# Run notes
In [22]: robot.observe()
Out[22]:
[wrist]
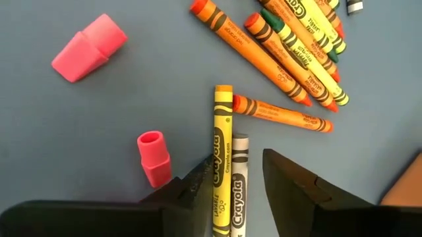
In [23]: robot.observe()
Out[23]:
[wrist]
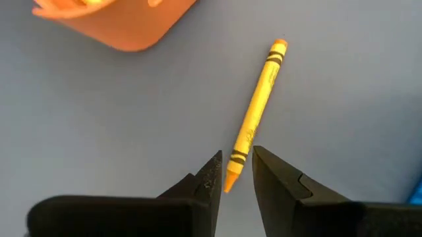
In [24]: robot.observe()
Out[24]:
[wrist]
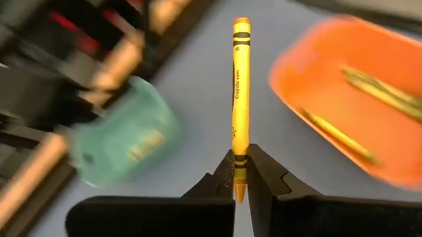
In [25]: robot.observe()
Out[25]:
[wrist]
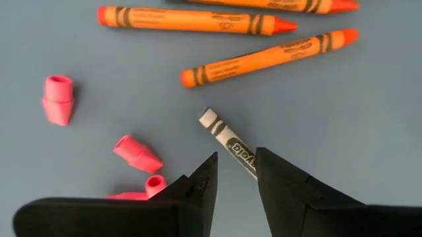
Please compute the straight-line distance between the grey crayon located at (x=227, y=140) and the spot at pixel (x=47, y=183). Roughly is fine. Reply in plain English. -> 107 millimeters
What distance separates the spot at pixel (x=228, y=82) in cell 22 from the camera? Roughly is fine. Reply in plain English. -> Approximately 106 millimeters.
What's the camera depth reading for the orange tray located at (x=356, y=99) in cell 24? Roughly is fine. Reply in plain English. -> The camera is 233 millimeters from the orange tray located at (x=356, y=99) in cell 24.
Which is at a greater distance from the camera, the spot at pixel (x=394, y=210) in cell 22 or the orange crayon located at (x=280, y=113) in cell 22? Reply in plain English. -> The orange crayon located at (x=280, y=113) in cell 22 lies farther out.
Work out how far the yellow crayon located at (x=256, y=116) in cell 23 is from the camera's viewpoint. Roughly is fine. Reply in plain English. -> The yellow crayon located at (x=256, y=116) in cell 23 sits about 126 millimeters away.
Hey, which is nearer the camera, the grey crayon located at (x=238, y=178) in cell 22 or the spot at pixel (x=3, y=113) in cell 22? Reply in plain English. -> The spot at pixel (x=3, y=113) in cell 22 is closer to the camera.
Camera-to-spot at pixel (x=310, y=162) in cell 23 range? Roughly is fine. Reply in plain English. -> Looks like 128 millimeters.
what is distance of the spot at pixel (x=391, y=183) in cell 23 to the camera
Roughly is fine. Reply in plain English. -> I'd estimate 124 millimeters.
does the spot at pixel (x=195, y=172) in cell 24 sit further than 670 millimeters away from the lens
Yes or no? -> No
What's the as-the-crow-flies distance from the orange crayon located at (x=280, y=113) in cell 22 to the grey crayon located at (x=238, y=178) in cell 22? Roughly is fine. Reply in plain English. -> About 42 millimeters, straight-line.
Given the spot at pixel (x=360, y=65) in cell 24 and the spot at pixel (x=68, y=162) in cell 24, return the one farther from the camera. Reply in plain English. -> The farther one is the spot at pixel (x=68, y=162) in cell 24.
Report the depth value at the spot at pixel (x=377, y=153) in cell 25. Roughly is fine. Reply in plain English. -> Around 122 millimeters.
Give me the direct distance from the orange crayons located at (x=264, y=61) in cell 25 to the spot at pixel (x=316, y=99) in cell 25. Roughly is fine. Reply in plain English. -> Around 37 millimeters.
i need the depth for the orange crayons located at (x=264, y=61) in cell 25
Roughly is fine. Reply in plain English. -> Looks like 105 millimeters.
